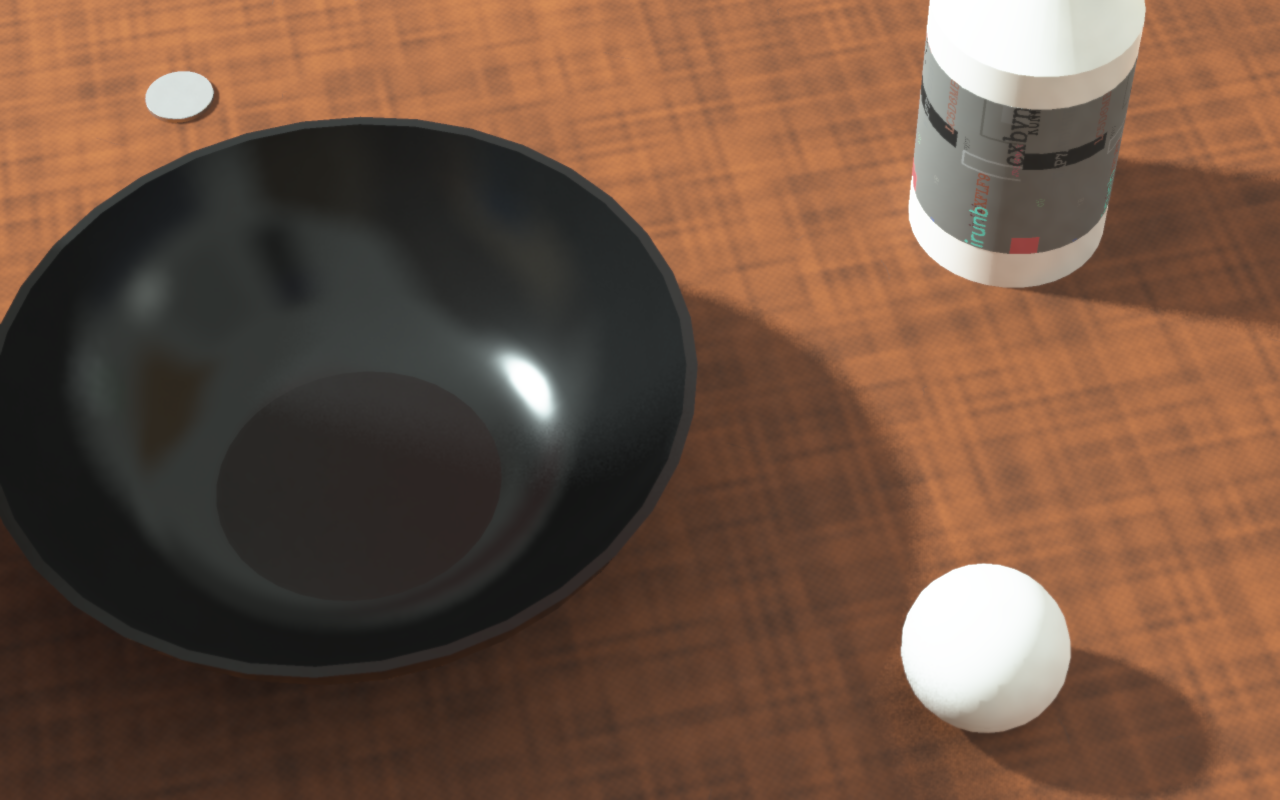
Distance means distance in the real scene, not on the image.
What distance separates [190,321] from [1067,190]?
0.833 ft

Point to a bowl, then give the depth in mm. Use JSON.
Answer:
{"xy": [341, 399], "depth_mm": 703}

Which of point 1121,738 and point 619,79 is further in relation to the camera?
point 619,79

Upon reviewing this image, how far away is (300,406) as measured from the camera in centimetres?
70.2

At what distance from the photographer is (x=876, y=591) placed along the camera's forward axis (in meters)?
0.66

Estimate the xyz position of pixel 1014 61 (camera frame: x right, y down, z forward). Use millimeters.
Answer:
(101, -92, 663)

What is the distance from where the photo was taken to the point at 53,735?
64.0cm

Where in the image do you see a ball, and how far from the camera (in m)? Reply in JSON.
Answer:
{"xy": [985, 648], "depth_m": 0.606}

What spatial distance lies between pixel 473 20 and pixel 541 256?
13.7 cm

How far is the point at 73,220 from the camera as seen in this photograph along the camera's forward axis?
29.69 inches

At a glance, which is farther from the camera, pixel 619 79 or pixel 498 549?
pixel 619 79

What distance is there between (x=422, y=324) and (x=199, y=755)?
14.8cm

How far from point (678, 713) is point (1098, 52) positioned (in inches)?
8.31

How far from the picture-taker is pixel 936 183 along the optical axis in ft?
2.35

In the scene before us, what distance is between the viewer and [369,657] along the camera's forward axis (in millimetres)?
634

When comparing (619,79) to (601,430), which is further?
(619,79)

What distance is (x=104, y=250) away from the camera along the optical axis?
686 millimetres

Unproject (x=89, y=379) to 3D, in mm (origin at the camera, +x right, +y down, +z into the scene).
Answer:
(-153, -6, 680)

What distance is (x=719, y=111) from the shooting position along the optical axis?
779 mm
